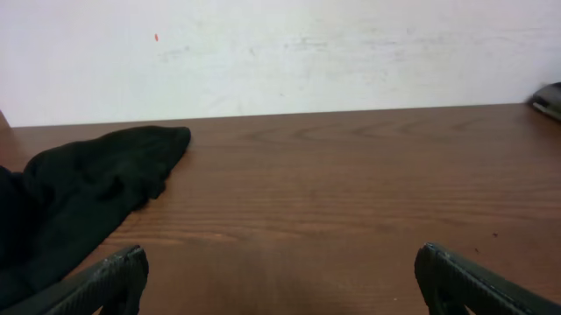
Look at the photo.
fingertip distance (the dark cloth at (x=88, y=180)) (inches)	15
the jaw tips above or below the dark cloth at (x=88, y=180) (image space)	below
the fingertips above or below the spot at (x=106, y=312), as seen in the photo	above
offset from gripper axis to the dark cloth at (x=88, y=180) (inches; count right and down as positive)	(-10, 5)
